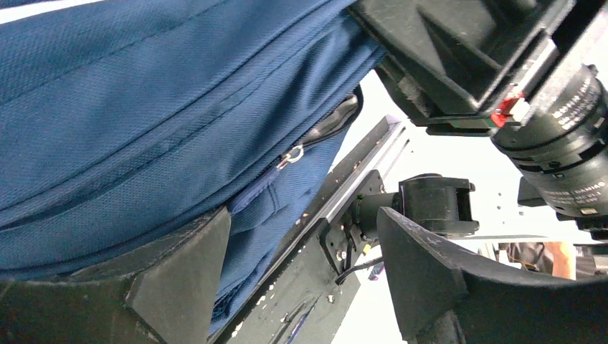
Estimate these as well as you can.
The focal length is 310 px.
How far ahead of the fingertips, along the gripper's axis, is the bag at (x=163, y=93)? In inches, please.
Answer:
0.4 in
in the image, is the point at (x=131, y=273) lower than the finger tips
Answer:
Yes
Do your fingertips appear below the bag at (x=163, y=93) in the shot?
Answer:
Yes
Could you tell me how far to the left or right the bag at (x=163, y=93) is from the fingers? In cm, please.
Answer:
Left: 4.8 cm
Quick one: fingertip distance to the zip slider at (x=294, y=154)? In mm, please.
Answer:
30 mm
